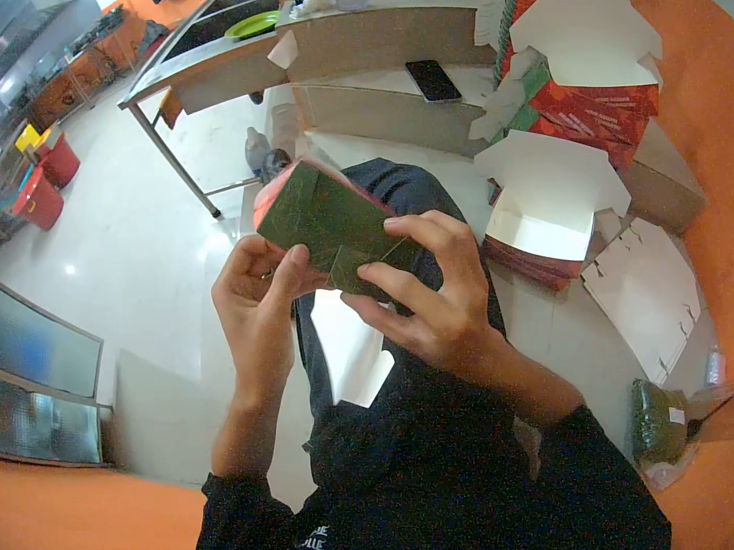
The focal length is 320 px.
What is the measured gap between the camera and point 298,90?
644 millimetres

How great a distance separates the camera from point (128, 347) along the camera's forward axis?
1.153m

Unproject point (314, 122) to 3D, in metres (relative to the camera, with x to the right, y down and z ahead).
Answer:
(-0.136, -0.386, 0.729)

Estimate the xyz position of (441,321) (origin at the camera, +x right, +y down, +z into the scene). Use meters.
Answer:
(0.046, 0.029, 0.192)

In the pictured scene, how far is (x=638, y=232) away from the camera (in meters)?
0.553

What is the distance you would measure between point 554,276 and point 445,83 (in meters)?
0.448

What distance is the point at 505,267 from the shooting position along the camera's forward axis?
53.5cm

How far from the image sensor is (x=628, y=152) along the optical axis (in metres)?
0.359

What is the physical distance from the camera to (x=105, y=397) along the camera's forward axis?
1.013 m

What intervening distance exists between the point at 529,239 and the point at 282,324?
0.446 m

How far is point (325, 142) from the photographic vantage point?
734mm

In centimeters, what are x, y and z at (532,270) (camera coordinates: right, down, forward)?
(29.2, -0.6, 50.5)

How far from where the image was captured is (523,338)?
0.500 metres

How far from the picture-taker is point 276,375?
0.763 feet
